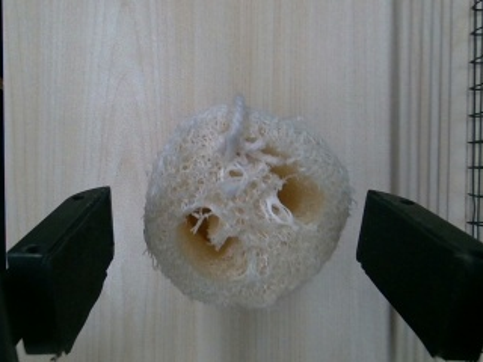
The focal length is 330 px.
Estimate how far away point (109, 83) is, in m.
0.18
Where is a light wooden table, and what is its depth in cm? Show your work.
Position in the image: (80, 91)
Edges: (6, 181), (465, 181)
Apparent size = 465 - 6 = 459 px
True size ~ 24.4 cm
Depth = focal length * true size / apparent size = 330 * 24.4 / 459 = 17.5 cm
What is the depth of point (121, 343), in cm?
17.9
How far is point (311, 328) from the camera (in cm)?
17.2
